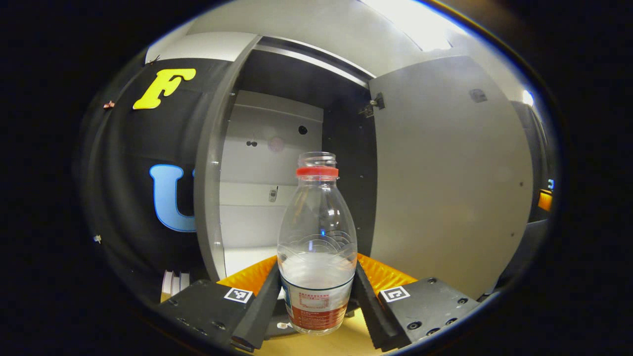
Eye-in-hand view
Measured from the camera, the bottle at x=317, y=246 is 9.6 cm away.
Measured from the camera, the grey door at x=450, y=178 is 21.0 cm away.
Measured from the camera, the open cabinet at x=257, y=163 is 47.6 cm away.
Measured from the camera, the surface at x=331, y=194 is 10.9 cm away.
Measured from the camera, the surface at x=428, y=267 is 21.3 cm away.
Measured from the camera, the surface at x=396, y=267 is 28.0 cm away.
